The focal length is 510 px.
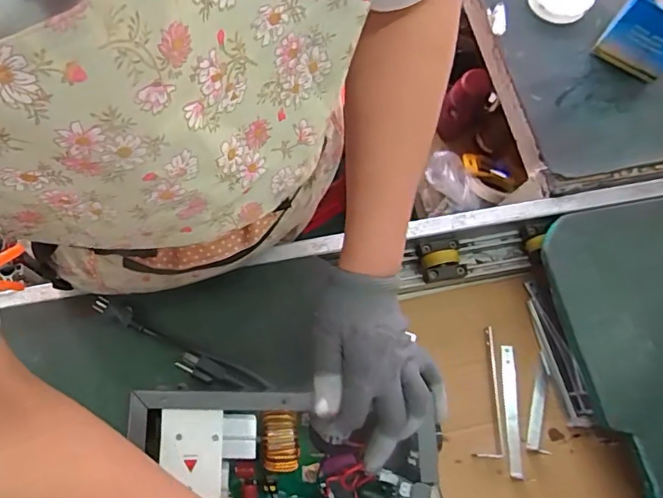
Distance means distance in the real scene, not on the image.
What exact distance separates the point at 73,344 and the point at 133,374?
3.08 inches

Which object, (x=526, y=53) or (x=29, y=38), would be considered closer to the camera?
(x=29, y=38)

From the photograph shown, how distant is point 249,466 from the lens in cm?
45.2

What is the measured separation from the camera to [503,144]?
1139 mm

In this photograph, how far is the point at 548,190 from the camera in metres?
0.721

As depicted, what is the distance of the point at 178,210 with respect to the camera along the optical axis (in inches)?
10.53

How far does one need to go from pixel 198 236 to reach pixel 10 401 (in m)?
0.143

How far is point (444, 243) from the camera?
70.1cm

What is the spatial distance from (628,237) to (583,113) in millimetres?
175

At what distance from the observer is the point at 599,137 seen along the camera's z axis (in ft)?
2.432

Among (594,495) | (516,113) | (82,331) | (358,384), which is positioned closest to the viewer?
(358,384)

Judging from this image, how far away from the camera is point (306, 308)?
23.62 inches

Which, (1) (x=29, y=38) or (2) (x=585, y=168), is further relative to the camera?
(2) (x=585, y=168)

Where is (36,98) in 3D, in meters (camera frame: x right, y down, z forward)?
(-0.106, -0.054, 0.165)

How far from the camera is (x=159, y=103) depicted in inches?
7.89

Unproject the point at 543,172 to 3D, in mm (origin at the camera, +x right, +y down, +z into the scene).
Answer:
(266, -100, 725)

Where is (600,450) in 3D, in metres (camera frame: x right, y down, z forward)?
(0.320, 0.249, 0.688)

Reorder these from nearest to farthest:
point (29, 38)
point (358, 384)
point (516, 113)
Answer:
point (29, 38) < point (358, 384) < point (516, 113)

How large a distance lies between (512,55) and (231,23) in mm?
650

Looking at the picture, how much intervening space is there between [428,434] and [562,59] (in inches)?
23.33

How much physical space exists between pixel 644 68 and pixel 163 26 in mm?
760

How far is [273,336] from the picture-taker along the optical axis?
1.920 ft

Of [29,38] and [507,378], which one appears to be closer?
[29,38]
